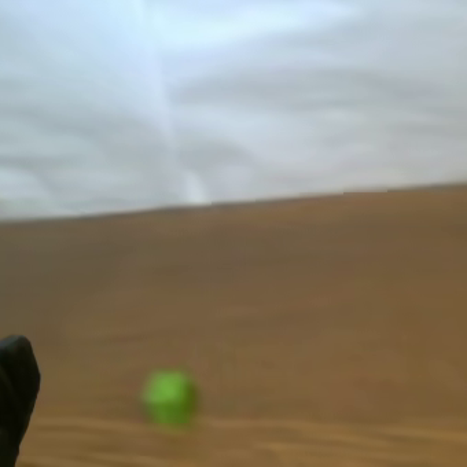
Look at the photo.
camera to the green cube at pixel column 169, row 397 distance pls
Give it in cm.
The camera is 32.3 centimeters from the green cube at pixel column 169, row 397.
